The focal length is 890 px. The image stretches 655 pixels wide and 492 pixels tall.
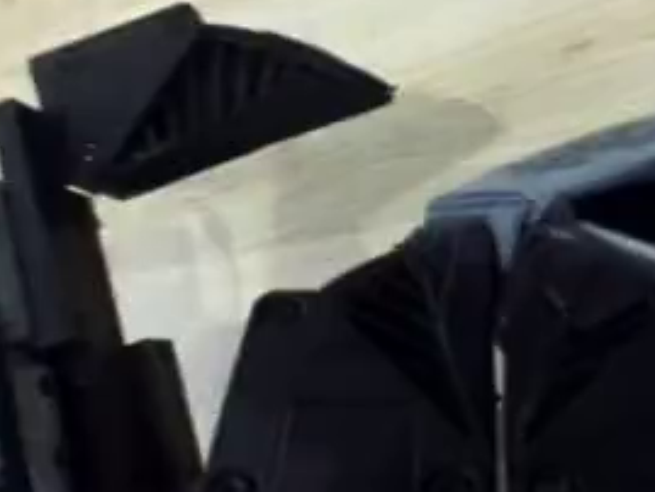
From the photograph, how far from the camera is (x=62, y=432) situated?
0.26 m

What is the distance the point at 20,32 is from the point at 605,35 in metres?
0.39

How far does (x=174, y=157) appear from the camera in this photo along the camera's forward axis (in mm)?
281

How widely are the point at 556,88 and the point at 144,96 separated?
0.14 m

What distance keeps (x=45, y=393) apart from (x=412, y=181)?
157mm

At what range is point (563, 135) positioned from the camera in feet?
1.02

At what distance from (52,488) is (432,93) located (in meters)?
0.20

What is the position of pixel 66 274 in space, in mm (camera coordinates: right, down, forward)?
(-70, 7, 264)

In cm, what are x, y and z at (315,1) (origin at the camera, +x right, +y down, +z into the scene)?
(-0.5, -11.3, 41.2)

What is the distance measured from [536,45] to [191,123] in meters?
0.13

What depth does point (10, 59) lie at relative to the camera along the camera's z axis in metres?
0.57

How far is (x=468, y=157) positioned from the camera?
33.8 centimetres

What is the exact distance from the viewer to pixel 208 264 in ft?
1.39

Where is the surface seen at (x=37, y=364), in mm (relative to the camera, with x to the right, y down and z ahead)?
(-76, 31, 261)

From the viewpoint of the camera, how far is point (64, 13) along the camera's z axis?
0.55 m

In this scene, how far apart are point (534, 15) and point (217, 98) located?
0.429 feet

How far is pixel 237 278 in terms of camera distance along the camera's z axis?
16.04 inches

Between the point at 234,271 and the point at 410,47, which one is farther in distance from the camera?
the point at 234,271

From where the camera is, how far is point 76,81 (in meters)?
0.28
